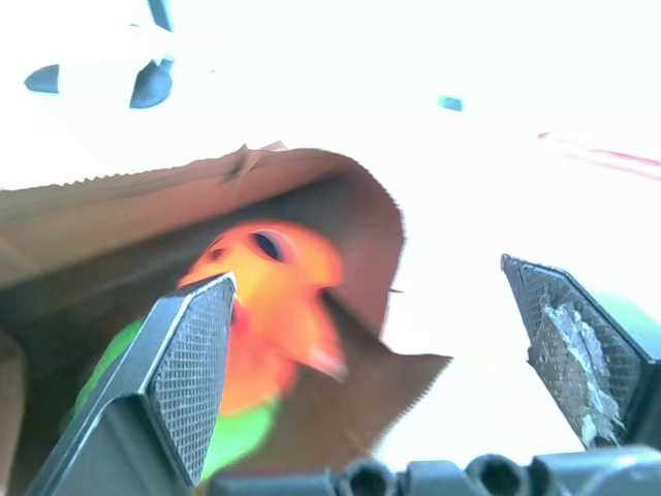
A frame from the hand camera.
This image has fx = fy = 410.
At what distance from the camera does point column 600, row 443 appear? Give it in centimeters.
Maybe 6.8 centimeters.
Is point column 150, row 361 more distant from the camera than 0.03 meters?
Yes.
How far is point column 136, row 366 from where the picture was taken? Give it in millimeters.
The camera is 64 millimeters from point column 136, row 366.
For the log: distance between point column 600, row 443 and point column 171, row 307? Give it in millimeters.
~79 millimeters
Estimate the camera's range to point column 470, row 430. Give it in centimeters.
Maybe 19.0 centimeters.
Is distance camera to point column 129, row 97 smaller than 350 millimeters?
No.
